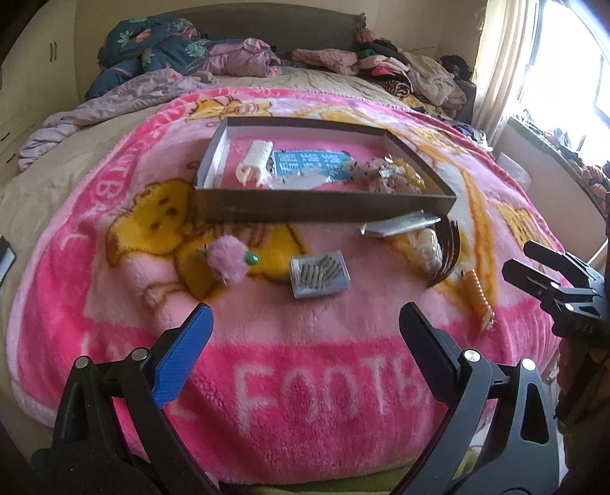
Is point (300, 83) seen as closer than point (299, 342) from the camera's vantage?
No

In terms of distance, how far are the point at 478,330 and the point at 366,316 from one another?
13.3 cm

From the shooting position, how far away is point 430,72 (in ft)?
4.152

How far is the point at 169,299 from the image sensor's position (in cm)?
15.1

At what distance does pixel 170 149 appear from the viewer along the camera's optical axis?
0.313 meters

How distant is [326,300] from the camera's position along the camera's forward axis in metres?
0.188

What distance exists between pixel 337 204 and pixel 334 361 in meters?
0.142

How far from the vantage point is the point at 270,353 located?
15.3cm

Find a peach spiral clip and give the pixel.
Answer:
(481, 297)

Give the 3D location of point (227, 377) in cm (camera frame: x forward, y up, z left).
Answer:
(13.4, -9.0, 5.2)

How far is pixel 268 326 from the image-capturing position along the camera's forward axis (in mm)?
167

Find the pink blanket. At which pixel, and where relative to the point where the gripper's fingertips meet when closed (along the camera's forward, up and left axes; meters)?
(305, 381), offset (0.013, -0.062, -0.001)

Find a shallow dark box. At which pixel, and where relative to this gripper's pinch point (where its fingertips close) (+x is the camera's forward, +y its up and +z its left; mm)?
(328, 200), offset (88, 75, -23)

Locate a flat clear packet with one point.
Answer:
[400,225]

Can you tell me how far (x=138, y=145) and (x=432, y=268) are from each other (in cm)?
48.1

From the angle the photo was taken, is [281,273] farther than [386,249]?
No

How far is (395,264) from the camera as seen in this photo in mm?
221

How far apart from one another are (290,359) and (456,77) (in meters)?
2.379

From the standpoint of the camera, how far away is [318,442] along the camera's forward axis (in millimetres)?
119

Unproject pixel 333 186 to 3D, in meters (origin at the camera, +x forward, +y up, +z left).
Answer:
(0.284, 0.070, -0.036)

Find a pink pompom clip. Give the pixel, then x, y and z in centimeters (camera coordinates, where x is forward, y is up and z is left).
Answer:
(229, 261), at (16.3, -1.3, 5.4)

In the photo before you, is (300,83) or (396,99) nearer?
(300,83)
